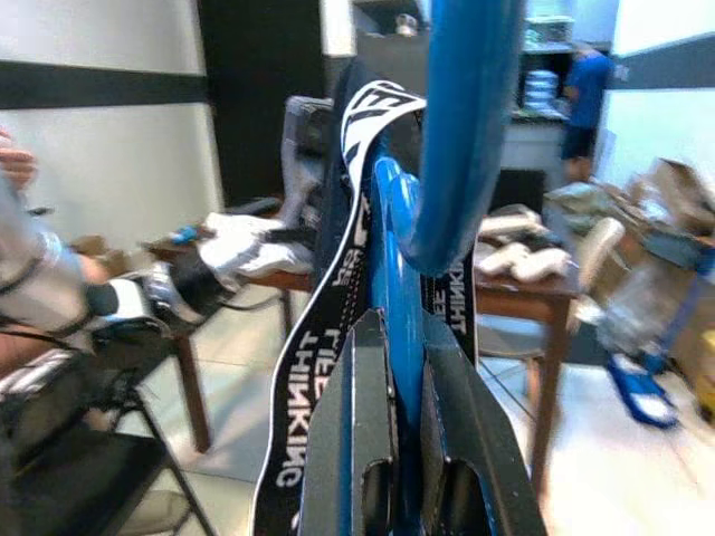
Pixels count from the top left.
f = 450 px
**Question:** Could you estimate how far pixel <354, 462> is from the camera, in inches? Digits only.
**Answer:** 2.5

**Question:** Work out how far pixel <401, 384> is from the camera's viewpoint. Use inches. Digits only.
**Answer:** 3.1

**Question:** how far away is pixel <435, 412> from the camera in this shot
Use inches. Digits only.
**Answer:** 2.8

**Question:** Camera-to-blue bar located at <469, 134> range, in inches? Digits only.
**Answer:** 2.3

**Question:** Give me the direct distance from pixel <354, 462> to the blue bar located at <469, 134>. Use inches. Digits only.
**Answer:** 1.9

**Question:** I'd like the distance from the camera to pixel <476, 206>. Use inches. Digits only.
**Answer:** 2.4

